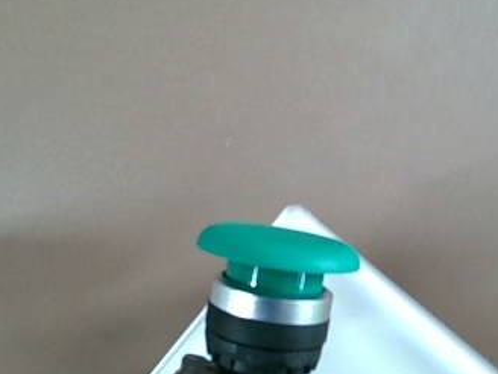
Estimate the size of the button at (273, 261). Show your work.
Real span ≈ 3.4 cm
Edge pixels: (207, 251), (349, 273)
Apparent span = sqrt((349 - 207)^2 + (273 - 251)^2) = 144 px
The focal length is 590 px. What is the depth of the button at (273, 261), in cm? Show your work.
Depth = focal length * real span / apparent span = 590 * 3.4 / 144 = 13.9 cm
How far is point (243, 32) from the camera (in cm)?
33.8
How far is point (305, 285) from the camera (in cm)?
13.8
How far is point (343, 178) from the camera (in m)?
0.341
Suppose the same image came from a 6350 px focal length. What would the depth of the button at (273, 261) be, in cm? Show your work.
Depth = focal length * real span / apparent span = 6350 * 3.4 / 144 = 149.9 cm
